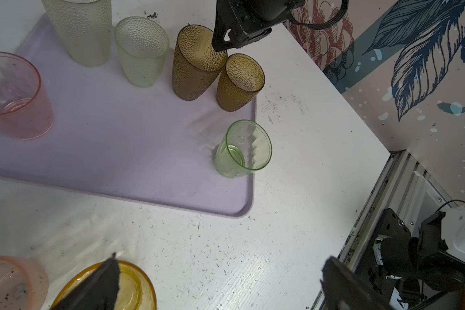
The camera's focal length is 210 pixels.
- To reach the frosted tumbler at (140, 37), which vertical direction in the picture must the tray at (130, 142) travel?
= up
- Which way must the tray at (130, 142) move, left or right in the image, to line up with the gripper?
= right
- Lateral avoidance of the frosted tumbler at (140, 37): which direction should the gripper move?
= right
